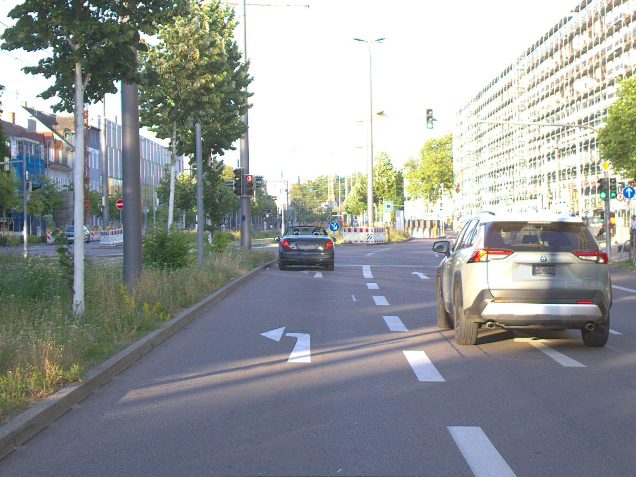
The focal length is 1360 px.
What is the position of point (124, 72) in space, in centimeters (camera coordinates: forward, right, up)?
(1869, -265, 226)

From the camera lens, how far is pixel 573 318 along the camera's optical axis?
15.4 meters

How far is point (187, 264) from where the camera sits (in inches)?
1116

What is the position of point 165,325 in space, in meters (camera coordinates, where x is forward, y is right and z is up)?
(17.74, -1.98, -1.13)

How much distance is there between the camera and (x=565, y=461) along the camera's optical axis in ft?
29.2

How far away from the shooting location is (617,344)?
16.0 metres

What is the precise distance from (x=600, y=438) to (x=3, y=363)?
16.9 feet

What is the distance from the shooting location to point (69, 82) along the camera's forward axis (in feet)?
63.0

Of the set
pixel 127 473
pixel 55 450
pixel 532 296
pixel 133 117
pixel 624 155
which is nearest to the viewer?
pixel 127 473

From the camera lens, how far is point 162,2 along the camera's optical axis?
1903 cm

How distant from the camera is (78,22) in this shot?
18.2 m

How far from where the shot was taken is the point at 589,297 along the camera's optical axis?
15.5m

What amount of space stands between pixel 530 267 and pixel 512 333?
0.81 meters

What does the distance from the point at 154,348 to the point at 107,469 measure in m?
6.77

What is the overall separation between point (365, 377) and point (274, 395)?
5.87 feet

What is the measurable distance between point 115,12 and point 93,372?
27.4ft

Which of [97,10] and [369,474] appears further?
[97,10]

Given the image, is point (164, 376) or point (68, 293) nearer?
point (164, 376)

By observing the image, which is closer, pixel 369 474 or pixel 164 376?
pixel 369 474

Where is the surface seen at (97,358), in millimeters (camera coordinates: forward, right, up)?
(13292, -2153, -1164)

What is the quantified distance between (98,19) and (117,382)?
797 centimetres

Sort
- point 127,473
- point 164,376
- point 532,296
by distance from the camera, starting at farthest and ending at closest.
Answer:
point 532,296 > point 164,376 > point 127,473

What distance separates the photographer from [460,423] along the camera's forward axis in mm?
10452
